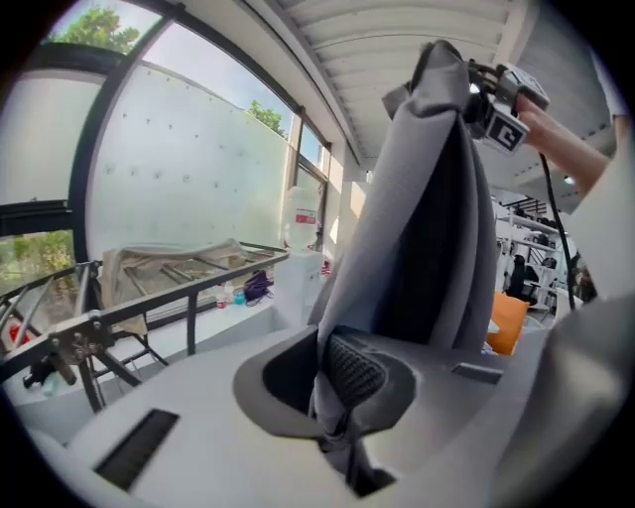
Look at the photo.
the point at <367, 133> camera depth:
2.15 m
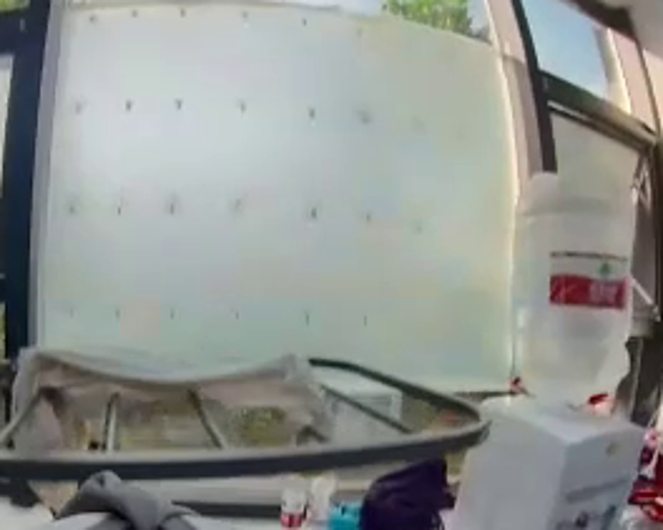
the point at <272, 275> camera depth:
1.12 m
